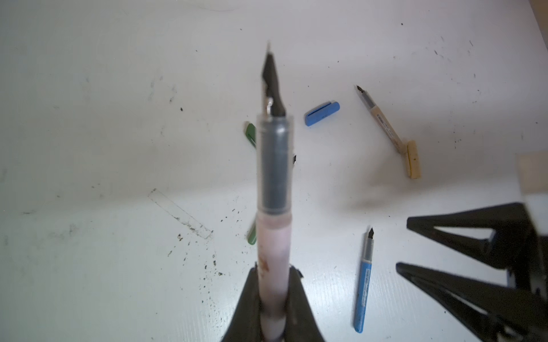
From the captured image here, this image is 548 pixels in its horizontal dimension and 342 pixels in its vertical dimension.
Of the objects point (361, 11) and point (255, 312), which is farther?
point (361, 11)

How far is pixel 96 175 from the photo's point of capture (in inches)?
8.58

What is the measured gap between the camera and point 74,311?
195 mm

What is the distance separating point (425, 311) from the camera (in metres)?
0.271

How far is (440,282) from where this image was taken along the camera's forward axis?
14.4 centimetres

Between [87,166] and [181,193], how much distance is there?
107 millimetres

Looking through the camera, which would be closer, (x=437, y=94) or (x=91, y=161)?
(x=91, y=161)

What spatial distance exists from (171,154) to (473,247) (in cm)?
33.0

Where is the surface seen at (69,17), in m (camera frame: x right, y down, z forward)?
(-0.256, -0.180, 0.240)

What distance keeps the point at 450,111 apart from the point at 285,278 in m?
0.434

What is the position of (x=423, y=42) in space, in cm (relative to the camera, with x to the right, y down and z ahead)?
(28.0, -22.3, 35.4)

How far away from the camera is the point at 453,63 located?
361 mm

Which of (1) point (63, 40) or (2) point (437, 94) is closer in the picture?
(1) point (63, 40)

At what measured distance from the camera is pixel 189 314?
21.5cm

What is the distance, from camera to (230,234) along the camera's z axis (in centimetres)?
23.6

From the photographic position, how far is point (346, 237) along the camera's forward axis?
10.41 inches

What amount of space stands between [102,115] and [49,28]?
122 millimetres

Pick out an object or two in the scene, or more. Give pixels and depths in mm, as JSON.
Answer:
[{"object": "tan cap", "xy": [413, 160], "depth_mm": 296}, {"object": "tan pen", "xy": [381, 121], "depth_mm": 299}, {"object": "pale pink pen", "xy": [274, 177], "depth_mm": 57}]
